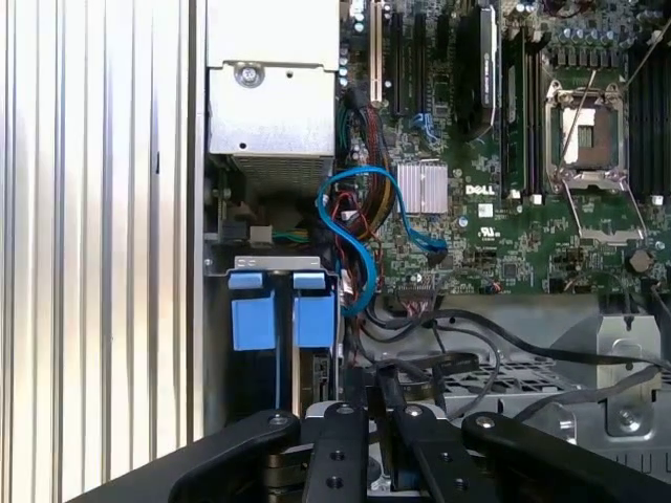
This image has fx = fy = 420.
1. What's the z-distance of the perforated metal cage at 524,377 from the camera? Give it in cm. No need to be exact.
32
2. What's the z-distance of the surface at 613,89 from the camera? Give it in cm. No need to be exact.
38
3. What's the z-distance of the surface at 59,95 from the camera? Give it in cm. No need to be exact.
35
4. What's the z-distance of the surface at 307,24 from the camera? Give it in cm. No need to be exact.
21
